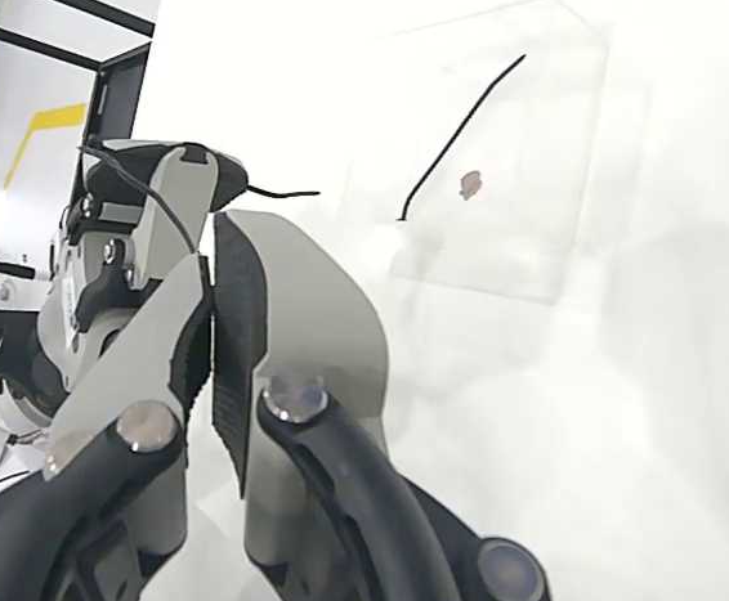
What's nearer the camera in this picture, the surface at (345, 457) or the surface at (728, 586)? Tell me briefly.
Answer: the surface at (345, 457)
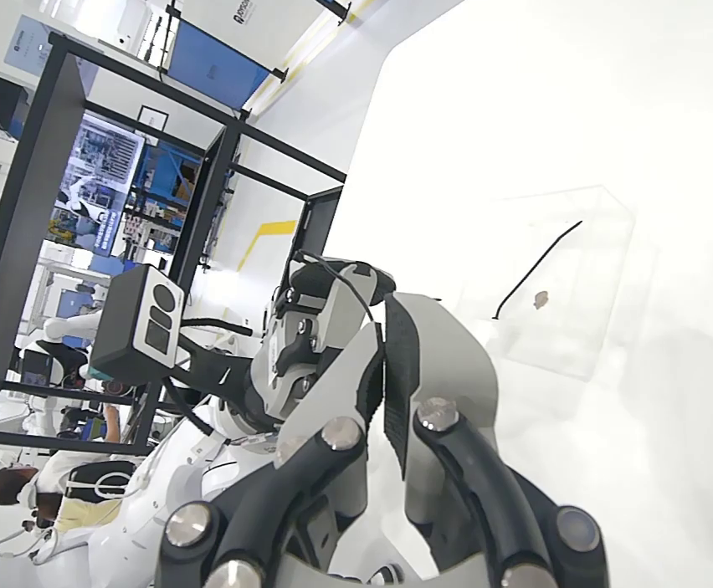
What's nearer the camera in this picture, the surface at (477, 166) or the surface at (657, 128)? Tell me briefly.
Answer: the surface at (657, 128)
